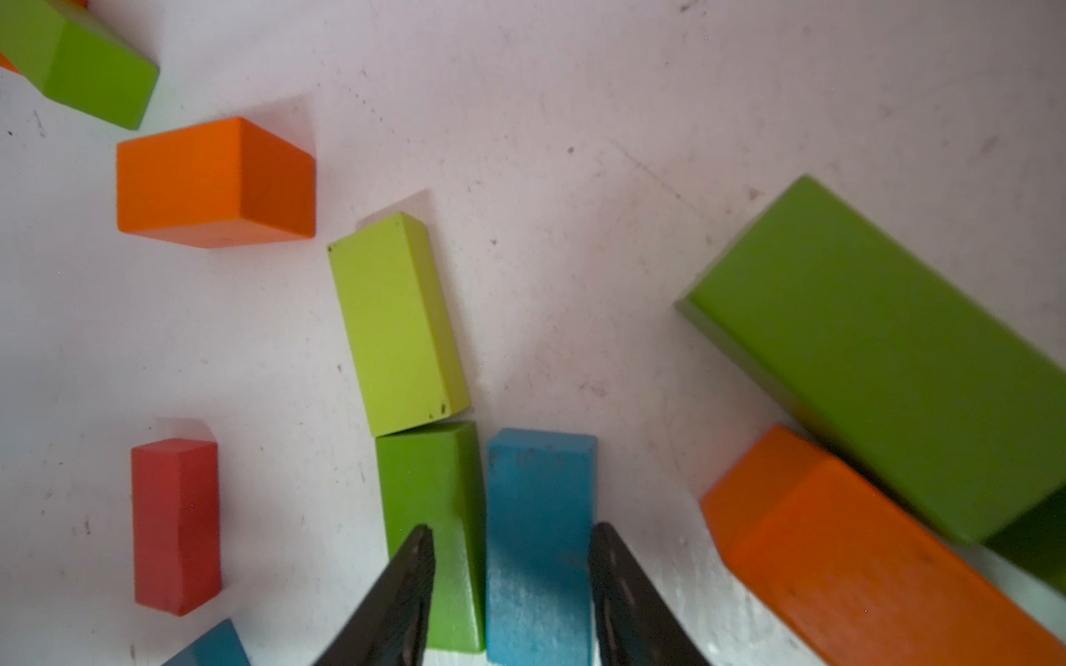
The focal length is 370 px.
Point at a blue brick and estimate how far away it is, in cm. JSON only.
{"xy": [539, 520], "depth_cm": 10.3}
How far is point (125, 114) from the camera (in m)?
0.163
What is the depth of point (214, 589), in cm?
15.5
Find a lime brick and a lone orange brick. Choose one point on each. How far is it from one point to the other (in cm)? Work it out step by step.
Lime brick: at (398, 323), depth ≈ 11.3 cm
Lone orange brick: at (212, 178), depth ≈ 11.6 cm
Difference in the image plane ≈ 7.2 cm
Depth difference = 11.6 - 11.3 = 0.3 cm
Straight-line distance = √(difference in the image plane² + depth difference²) = √(7.2² + 0.3²) = 7.2 cm
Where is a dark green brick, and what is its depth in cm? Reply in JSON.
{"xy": [884, 356], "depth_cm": 6.6}
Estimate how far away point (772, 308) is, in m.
0.071
